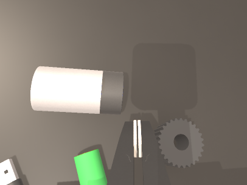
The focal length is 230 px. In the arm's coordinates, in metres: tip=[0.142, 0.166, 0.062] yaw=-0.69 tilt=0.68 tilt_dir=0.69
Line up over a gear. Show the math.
Gear: at (182, 140)
Spot straight below the gripper: (131, 130)
Gap right in the picture ≈ 0.028 m
Gap up in the picture ≈ -0.008 m
Picture right, in the arm's axes = (cos(yaw), sin(yaw)) = (cos(-0.69), sin(-0.69)) = (0.771, -0.637)
Picture up, in the arm's axes = (-sin(yaw), cos(yaw)) = (0.637, 0.771)
Move = gap right * picture right + gap up * picture up = 0.028 * (0.771, -0.637) + (-0.008) * (0.637, 0.771) = (0.016, -0.024) m
Goal = tip + move = (0.142, 0.166) + (0.016, -0.024) = (0.158, 0.142) m
Distance to move = sqrt(0.016^2 + (-0.024)^2) = 0.029 m
Lined up already (within 0.02 m)? 0.029 >= 0.02, so no
